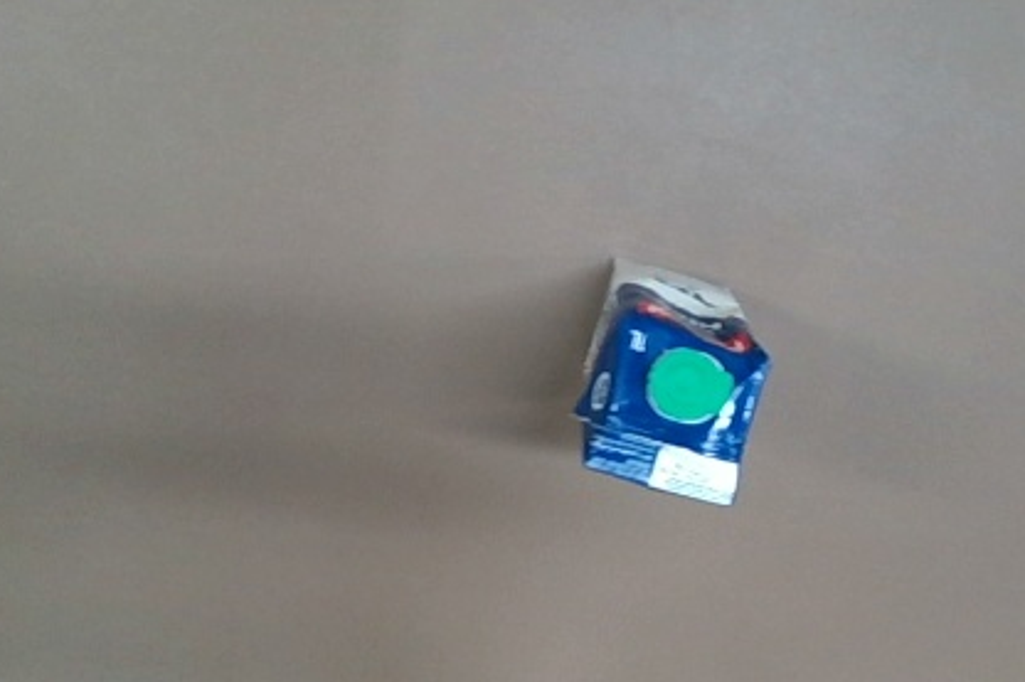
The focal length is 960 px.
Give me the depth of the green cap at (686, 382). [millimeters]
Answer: 419 mm.
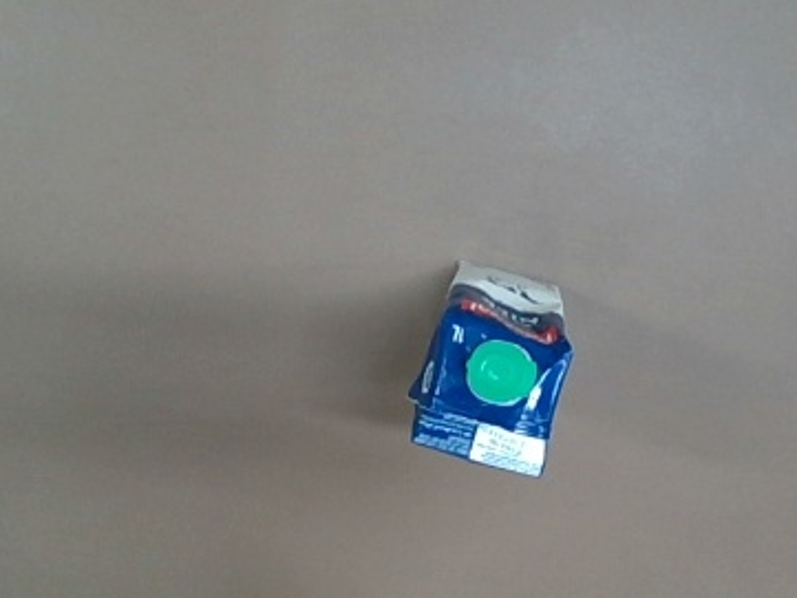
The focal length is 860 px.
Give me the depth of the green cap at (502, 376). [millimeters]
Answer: 435 mm.
